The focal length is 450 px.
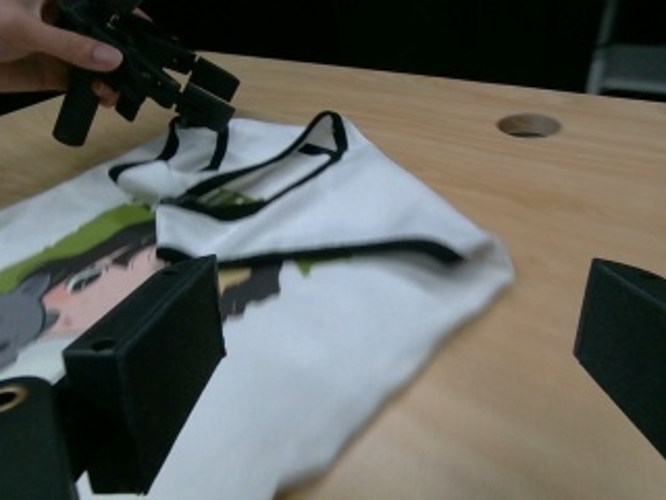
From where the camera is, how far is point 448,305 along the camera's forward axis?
0.205 metres

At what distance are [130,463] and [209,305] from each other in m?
0.034

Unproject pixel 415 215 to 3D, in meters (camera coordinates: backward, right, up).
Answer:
(-0.247, 0.045, 0.019)

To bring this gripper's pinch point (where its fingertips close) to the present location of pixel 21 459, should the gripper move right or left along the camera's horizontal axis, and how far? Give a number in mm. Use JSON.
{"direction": "left", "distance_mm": 48}

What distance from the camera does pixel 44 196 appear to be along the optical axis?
346 mm

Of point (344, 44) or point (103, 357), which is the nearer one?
point (103, 357)

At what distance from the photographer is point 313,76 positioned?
531 mm

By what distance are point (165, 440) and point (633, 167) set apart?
32.2 centimetres

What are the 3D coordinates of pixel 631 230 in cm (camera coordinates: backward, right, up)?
(-23.9, 16.5, 1.1)

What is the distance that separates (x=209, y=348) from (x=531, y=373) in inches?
5.43

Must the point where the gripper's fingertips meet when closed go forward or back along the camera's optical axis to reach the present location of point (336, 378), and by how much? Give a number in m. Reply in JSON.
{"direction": "forward", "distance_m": 0.073}

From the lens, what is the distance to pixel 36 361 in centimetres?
21.9

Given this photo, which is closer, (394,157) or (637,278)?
(637,278)

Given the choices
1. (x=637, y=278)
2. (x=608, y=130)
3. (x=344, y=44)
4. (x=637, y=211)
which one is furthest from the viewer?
(x=344, y=44)

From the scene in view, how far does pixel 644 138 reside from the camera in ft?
1.041

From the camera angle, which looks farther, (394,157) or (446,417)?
(394,157)

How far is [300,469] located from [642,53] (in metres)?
1.859

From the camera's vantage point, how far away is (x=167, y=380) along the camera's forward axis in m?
0.077

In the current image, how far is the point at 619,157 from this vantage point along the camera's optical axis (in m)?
0.301

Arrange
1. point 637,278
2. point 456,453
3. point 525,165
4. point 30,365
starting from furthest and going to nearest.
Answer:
point 525,165 > point 30,365 > point 456,453 > point 637,278

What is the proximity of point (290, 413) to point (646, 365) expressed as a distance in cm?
12.9

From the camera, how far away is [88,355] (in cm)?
6.4

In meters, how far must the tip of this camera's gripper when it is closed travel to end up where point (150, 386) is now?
0.061

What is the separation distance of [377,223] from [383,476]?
138mm

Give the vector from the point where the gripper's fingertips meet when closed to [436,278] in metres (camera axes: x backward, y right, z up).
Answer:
(-0.111, 0.036, -0.008)

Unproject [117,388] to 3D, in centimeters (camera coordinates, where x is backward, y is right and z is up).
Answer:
(-6.5, -3.0, -2.0)

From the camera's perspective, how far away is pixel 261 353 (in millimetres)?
203
